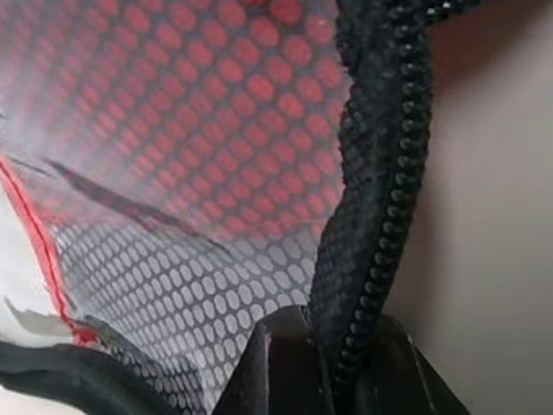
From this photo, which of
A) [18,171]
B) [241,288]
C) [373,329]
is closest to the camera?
[373,329]

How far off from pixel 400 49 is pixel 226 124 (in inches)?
1.23

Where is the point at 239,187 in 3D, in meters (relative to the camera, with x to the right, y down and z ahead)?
(-0.006, -0.003, 0.098)

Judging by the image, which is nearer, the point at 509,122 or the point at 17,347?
the point at 509,122

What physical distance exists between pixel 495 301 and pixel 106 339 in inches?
3.88

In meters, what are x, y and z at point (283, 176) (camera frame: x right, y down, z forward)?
(0.001, -0.004, 0.092)

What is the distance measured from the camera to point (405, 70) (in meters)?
0.067

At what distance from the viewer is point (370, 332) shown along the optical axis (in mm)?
73

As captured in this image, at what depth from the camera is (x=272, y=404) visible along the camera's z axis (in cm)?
6.5

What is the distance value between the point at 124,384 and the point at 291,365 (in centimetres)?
8.2

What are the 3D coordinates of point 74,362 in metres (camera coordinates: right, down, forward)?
(-0.052, 0.040, 0.160)

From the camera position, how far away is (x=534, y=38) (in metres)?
0.081

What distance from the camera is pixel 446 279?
0.091 meters

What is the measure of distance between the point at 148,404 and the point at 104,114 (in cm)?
6.1

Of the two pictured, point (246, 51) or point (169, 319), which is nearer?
point (246, 51)

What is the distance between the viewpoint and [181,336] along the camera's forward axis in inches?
4.88

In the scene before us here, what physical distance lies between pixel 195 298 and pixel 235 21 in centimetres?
5.5

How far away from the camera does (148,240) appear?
12.4 cm

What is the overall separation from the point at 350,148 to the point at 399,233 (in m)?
0.011

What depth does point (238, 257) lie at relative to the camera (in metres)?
0.106

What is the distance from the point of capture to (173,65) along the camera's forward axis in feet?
0.291

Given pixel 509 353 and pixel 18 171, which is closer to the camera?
pixel 509 353

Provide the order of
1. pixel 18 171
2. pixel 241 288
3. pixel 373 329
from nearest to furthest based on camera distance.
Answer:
pixel 373 329
pixel 241 288
pixel 18 171
